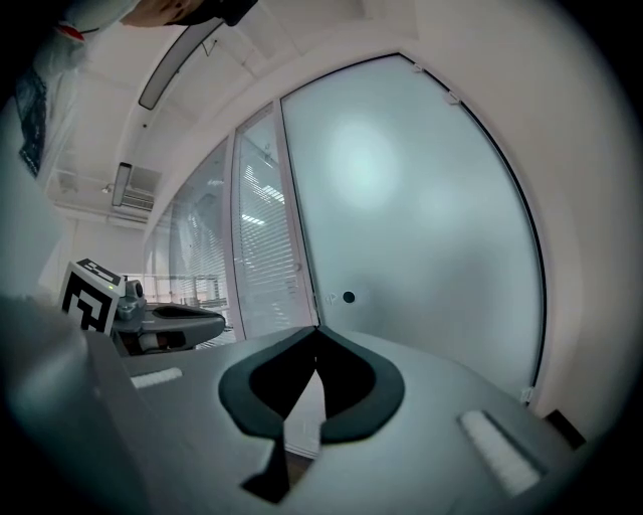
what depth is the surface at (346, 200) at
approximately 0.532 m
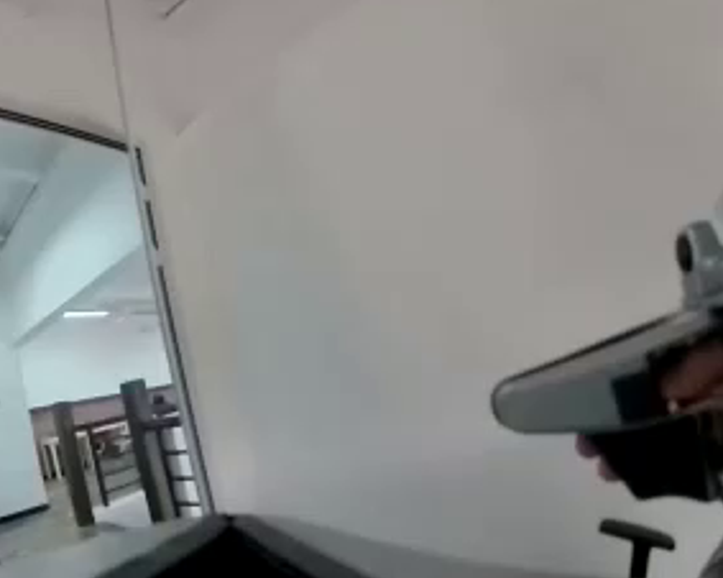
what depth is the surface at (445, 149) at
approximately 1.286 m
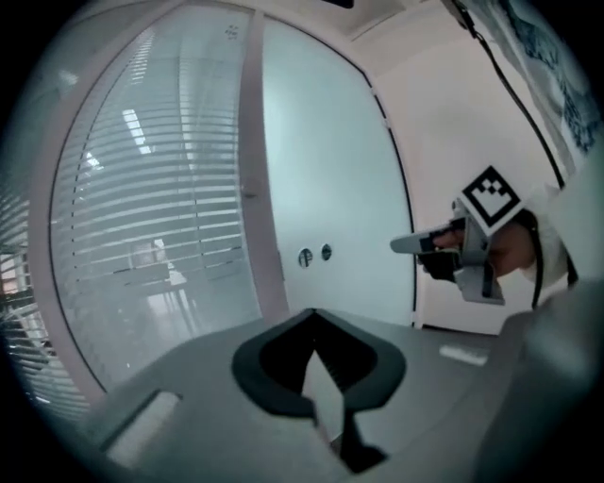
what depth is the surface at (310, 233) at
approximately 0.322 m
